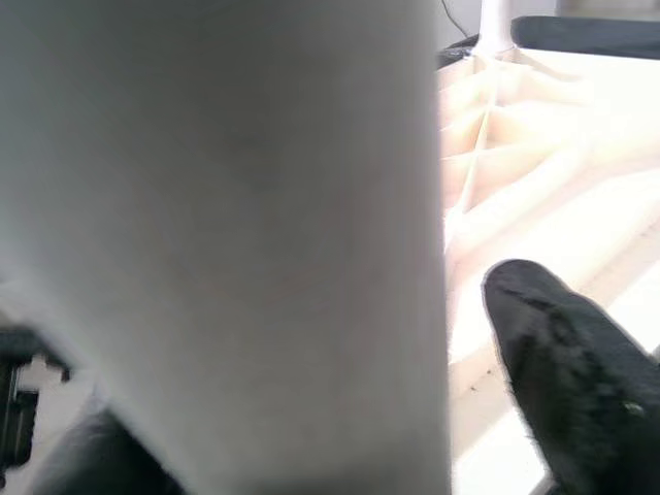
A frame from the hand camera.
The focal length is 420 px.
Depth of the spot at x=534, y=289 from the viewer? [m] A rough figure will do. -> 0.08
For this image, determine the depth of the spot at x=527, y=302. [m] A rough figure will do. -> 0.08
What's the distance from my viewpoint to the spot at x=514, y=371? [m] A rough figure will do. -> 0.08
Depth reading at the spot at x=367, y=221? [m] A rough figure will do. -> 0.05
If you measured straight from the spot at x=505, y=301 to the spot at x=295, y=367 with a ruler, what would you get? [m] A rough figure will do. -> 0.05
